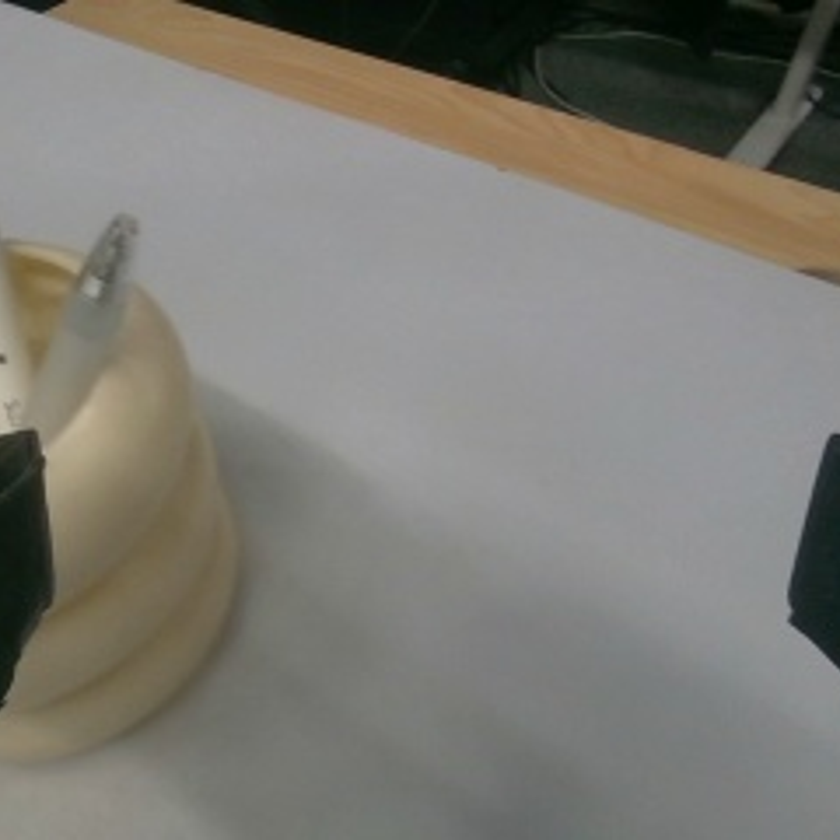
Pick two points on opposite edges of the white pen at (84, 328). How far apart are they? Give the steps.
Physical span ≈ 1.0 cm
Opposite edges: (62, 320), (115, 340)
Apparent span = √((115 - 62)² + (340 - 320)²) = 57 px
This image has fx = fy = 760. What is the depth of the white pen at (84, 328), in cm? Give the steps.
Distance = focal length × physical span / apparent span = 760 × 1.0 / 57 = 13.3 cm
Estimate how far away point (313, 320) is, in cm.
29.7
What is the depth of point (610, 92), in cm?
160.1
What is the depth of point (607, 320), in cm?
28.9
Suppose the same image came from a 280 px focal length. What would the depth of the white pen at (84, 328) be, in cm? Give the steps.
Distance = focal length × physical span / apparent span = 280 × 1.0 / 57 = 4.9 cm
